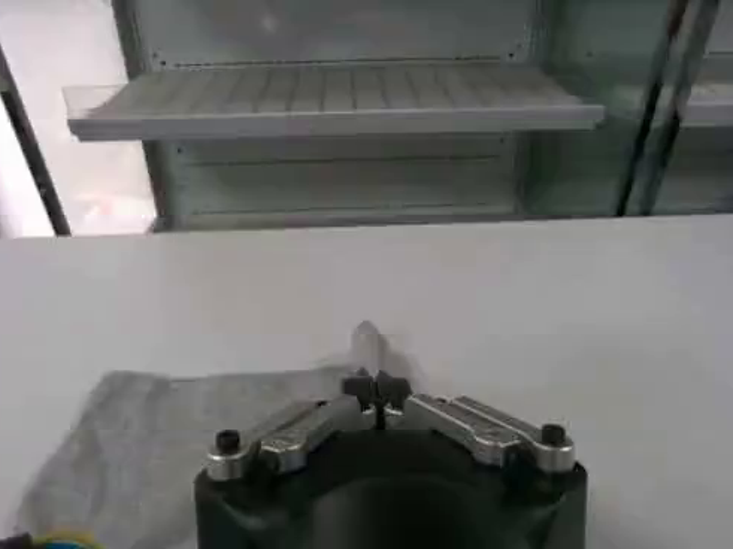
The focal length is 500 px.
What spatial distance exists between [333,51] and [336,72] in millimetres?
115

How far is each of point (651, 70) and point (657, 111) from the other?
61 millimetres

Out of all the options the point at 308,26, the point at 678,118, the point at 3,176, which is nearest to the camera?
the point at 678,118

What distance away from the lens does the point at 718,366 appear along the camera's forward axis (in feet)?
1.054

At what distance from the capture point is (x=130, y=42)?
0.963 metres

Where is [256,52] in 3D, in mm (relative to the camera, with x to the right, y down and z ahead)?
(-223, -446, 999)

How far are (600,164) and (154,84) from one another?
82.3 centimetres

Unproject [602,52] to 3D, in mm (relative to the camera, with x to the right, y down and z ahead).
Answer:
(407, -382, 856)

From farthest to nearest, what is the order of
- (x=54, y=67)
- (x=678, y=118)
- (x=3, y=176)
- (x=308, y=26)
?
(x=3, y=176), (x=308, y=26), (x=54, y=67), (x=678, y=118)

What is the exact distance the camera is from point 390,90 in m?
0.857

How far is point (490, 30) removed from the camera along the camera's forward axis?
1.026 metres

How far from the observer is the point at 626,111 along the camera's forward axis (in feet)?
2.643

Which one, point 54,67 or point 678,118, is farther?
point 54,67

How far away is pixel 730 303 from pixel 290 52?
909 mm

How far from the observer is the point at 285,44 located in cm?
100.9

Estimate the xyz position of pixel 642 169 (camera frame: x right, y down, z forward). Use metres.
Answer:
(0.454, -0.172, 0.814)

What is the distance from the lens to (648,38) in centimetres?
72.9

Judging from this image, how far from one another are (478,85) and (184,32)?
0.594 meters

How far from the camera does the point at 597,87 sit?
2.846 ft

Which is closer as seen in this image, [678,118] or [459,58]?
[678,118]

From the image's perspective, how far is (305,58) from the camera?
1019mm

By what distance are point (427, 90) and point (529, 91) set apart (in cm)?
17.4
